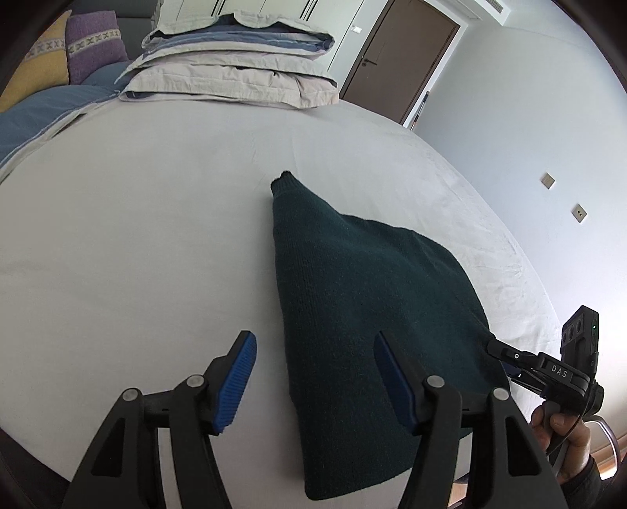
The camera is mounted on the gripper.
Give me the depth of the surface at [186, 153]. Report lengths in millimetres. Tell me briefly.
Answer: The camera is 306 mm from the surface at [186, 153].
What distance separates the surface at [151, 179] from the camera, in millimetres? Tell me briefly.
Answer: I'd say 245 mm.
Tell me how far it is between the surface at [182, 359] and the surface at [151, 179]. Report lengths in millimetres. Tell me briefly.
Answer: It's about 240 mm.
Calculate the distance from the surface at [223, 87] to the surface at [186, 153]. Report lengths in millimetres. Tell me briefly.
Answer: Roughly 419 mm in a straight line.
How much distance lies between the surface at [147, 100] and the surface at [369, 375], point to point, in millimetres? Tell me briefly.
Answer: About 819 mm, straight-line.
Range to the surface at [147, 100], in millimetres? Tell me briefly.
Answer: It's 432 mm away.
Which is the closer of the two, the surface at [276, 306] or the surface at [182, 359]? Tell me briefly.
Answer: Pretty sure it's the surface at [182, 359].
